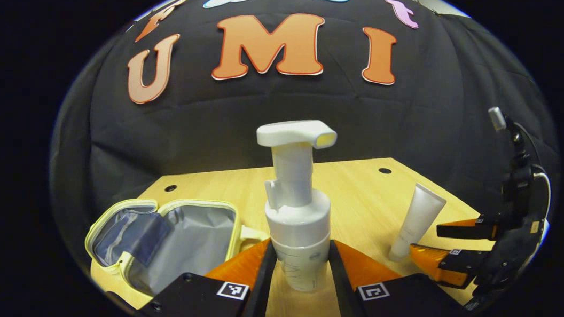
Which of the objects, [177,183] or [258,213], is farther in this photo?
[177,183]

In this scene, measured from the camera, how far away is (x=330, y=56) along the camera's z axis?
50.9 cm

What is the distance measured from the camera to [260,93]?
570 millimetres

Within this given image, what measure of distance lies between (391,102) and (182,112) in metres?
0.872

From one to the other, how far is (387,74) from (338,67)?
228mm

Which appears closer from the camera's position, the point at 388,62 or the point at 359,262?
the point at 359,262

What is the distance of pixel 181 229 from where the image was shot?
0.361m

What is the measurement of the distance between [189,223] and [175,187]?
280 millimetres

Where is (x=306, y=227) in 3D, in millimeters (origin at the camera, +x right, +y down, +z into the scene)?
(14, 46, 93)

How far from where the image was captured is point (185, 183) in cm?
61.2

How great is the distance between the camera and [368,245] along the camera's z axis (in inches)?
11.21

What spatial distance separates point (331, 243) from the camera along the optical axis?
12.8 centimetres

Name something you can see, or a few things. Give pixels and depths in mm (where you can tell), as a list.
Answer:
- smooth white pump bottle [297,211]: 98 mm
- suitcase [167,240]: 305 mm
- wooden table [357,190]

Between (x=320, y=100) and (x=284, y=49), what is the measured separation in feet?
0.849

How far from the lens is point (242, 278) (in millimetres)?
74

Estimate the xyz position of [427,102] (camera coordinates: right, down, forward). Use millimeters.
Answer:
(725, -359, 598)

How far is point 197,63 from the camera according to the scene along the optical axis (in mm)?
483

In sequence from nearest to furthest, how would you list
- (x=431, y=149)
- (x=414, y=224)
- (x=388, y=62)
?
(x=414, y=224)
(x=388, y=62)
(x=431, y=149)
